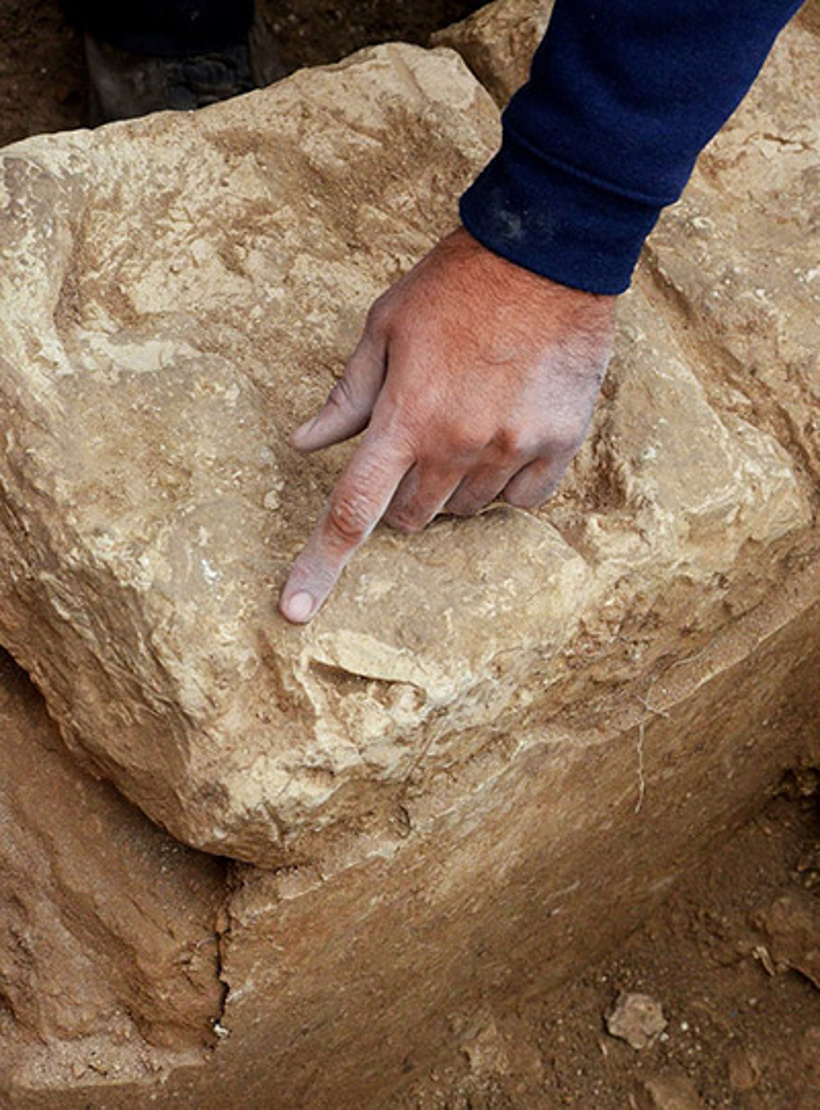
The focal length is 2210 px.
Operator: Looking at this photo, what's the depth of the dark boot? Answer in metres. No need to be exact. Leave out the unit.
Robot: 1.6
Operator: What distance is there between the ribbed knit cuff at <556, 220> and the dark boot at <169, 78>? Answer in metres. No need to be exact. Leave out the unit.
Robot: 0.7
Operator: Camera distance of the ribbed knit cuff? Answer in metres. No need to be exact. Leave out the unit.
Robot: 1.0
